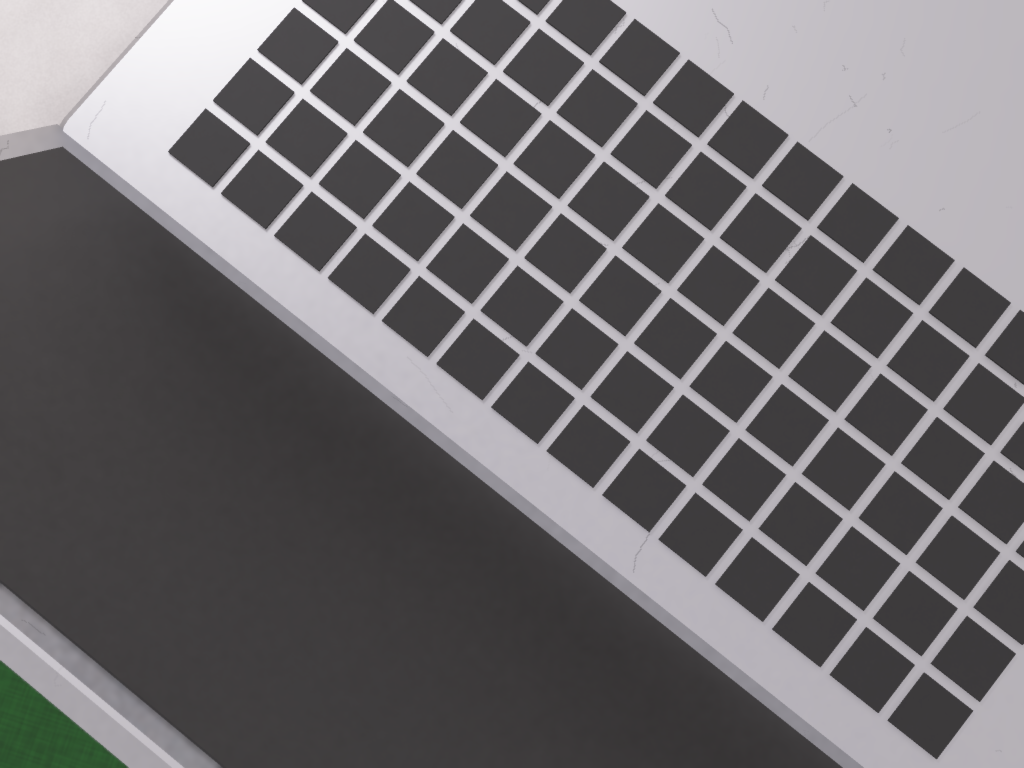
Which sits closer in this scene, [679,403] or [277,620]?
[277,620]

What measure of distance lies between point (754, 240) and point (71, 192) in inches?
7.22

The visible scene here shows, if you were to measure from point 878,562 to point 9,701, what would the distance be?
87.0cm

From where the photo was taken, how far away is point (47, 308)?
0.51 metres

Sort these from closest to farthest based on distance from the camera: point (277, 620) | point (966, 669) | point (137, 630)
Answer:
point (137, 630)
point (277, 620)
point (966, 669)

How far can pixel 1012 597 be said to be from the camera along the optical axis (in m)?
0.58

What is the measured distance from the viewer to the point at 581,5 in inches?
23.98

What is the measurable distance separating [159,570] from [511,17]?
22.5 cm

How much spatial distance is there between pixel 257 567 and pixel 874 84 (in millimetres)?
240

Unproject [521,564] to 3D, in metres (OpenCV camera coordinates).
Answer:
(0.002, 0.045, 0.547)

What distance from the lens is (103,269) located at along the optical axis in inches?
21.48

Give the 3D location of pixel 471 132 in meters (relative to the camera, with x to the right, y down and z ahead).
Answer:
(-0.011, -0.069, 0.602)

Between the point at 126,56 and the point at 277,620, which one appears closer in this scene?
the point at 277,620

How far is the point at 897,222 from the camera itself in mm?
598

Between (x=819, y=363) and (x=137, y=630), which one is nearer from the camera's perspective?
(x=137, y=630)

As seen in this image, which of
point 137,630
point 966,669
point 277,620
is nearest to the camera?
point 137,630

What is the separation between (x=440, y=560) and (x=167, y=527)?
3.27 inches

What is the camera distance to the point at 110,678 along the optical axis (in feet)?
1.34

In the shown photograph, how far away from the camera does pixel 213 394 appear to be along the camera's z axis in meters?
0.53

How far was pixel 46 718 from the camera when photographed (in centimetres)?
133.3

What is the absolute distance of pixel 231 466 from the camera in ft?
1.65

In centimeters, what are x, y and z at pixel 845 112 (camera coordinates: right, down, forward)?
(9.2, -7.5, 60.5)

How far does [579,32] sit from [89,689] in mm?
274
